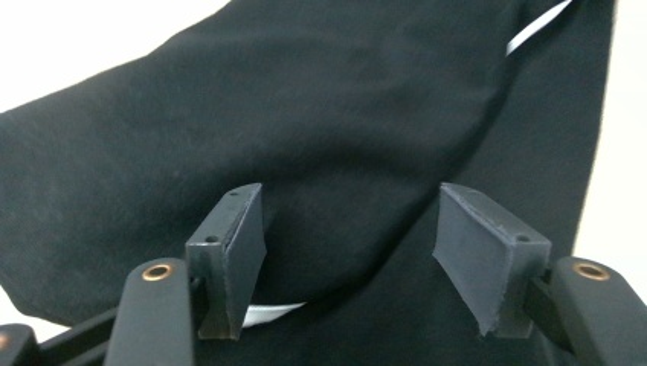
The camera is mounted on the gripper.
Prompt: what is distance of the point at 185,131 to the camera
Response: 16 centimetres.

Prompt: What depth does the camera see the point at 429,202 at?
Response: 15 centimetres.

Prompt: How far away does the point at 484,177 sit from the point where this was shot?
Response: 15 centimetres.

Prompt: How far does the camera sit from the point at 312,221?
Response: 14 centimetres.

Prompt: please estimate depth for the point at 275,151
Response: 14 centimetres.

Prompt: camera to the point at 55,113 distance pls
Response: 16 centimetres.

